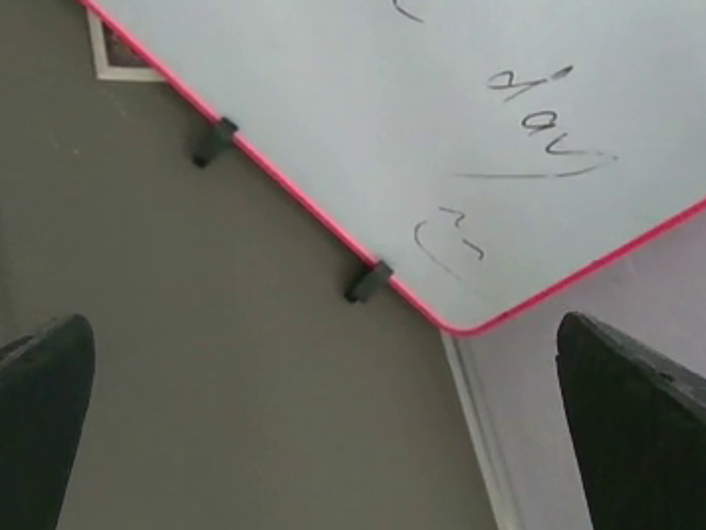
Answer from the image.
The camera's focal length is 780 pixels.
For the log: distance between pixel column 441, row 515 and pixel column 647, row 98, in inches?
Just about 12.3 in.
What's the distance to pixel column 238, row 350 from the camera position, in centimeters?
About 50.8 cm from the camera.
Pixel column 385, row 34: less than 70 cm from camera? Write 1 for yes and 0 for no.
1
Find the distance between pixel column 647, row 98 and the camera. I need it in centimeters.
Approximately 41.4 cm.
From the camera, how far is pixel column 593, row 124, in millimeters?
The camera is 433 mm from pixel column 593, row 124.
